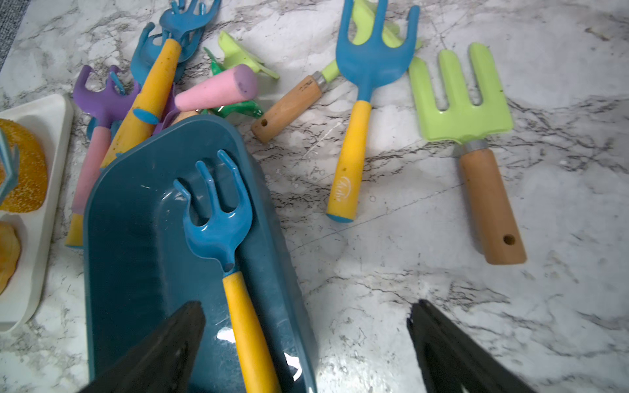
(1) Viewing this photo on a small screen that starts at the top and scrolls down, which of the yellow handle at column 254, row 356 or the lime-green rake at column 466, row 121 comes into view first?
Solution: the lime-green rake
(2) Which half of a mirrored copy of this photo contains the lime-green rake at column 466, row 121, left or right?
Solution: left
(3) If a crop mistakenly cut the lime-green rake at column 466, row 121 out of the photo, which half was removed, left or right?
Solution: right
(4) If the gripper ignored the item closer to the image's top edge, which of the lime-green rake at column 466, row 121 or the yellow handle at column 254, row 356 would it pick?
Solution: the yellow handle
(5) Is nudging the yellow handle at column 254, row 356 to the left in the camera frame the way to close the gap between it and the gripper?
Solution: no
